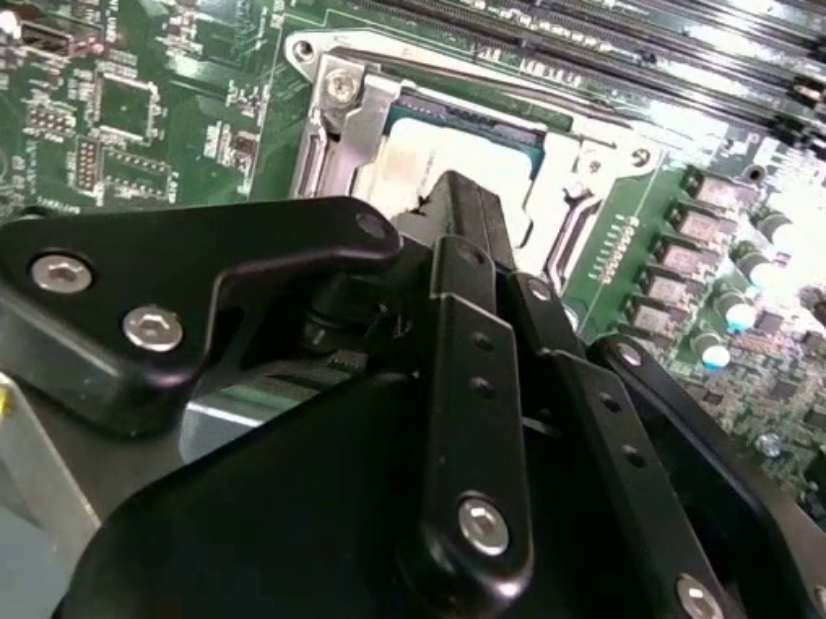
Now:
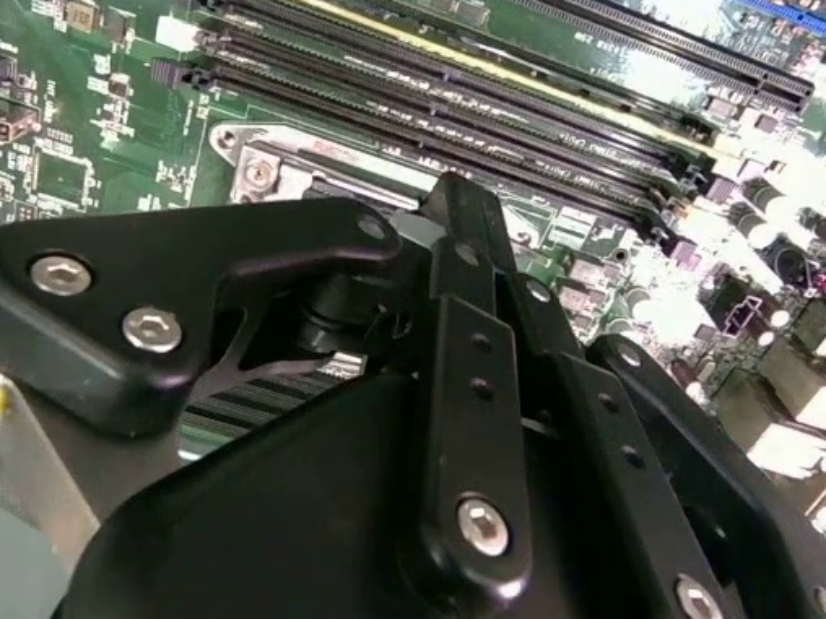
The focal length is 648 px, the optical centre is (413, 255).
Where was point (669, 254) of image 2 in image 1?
[825, 158]
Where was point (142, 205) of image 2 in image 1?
[211, 135]
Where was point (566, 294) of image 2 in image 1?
[693, 221]
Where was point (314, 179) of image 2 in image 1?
[402, 90]
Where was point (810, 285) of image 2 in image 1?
out of view
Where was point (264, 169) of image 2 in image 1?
[346, 81]
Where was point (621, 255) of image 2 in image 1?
[756, 174]
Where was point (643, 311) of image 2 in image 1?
[785, 238]
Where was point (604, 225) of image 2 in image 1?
[736, 136]
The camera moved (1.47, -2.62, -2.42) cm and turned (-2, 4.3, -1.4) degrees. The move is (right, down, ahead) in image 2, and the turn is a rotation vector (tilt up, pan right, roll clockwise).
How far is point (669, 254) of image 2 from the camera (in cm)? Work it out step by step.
In image 1: (825, 158)
Lens distortion: small
Without the rotation = (825, 158) rotated by (2, -4.3, 1.4) degrees = (764, 149)
Shift in y = 149 - 254 = -105 px
Pixels from centre = 149 - 255 = -106 px
Depth = (focal length * move down - pixels from centre * move ahead) / shift = (648 * (-2.62) - (-106) * (-2.42)) / (-105) = (-1697.76 - 256.52) / (-105) = -1954.28 / (-105) = 18.6 cm
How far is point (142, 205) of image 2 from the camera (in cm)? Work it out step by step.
In image 1: (211, 135)
Lens distortion: small
Without the rotation = (211, 135) rotated by (2, -4.3, 1.4) degrees = (158, 102)
Shift in y = 102 - 205 = -103 px
Pixels from centre = 102 - 255 = -153 px
Depth = (focal length * move down - pixels from centre * move ahead) / shift = (648 * (-2.62) - (-153) * (-2.42)) / (-103) = (-1697.76 - 370.26) / (-103) = -2068.02 / (-103) = 20.1 cm
